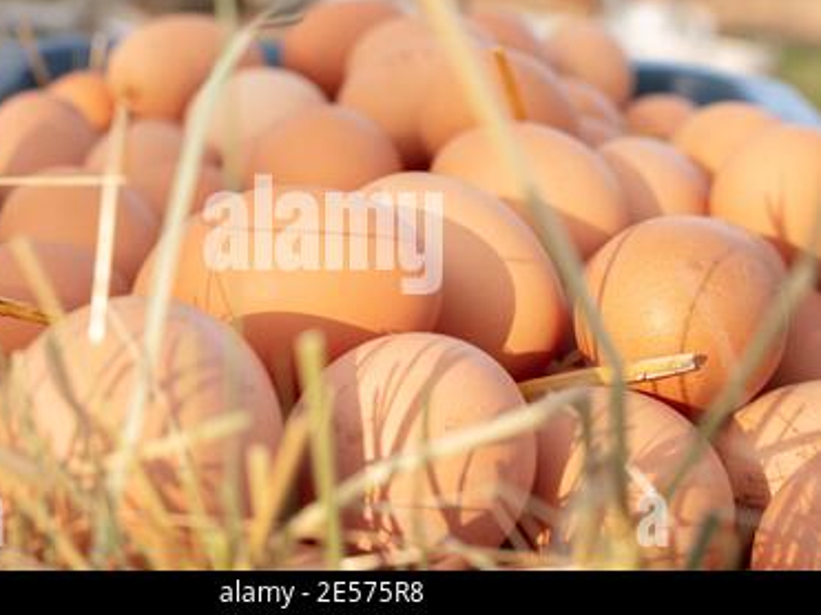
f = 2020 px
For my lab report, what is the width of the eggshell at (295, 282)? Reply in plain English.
About 4.1 centimetres, judging by the image.

